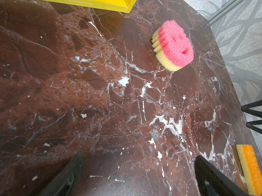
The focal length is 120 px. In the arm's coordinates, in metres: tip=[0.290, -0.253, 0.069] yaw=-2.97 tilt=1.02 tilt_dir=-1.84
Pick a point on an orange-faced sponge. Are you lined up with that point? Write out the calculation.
Orange-faced sponge: at (250, 170)
Where the gripper would land, going straight down: (108, 159)
Gap right in the image ≈ 0.411 m
Gap up in the image ≈ -0.042 m
Image right, in the arm's axes = (cos(yaw), sin(yaw)) = (cos(-2.97), sin(-2.97)) = (-0.985, -0.171)
Image up, in the arm's axes = (-sin(yaw), cos(yaw)) = (0.171, -0.985)
Move = gap right × image right + gap up × image up = 0.411 × (-0.985, -0.171) + (-0.042) × (0.171, -0.985) = (-0.412, -0.029) m
Goal = tip + move = (0.290, -0.253) + (-0.412, -0.029) = (-0.122, -0.282) m
Length of the move = √((-0.412)² + (-0.029)²) = 0.413 m
Lined up (within 0.02 m)? 0.413 ≥ 0.02, so no
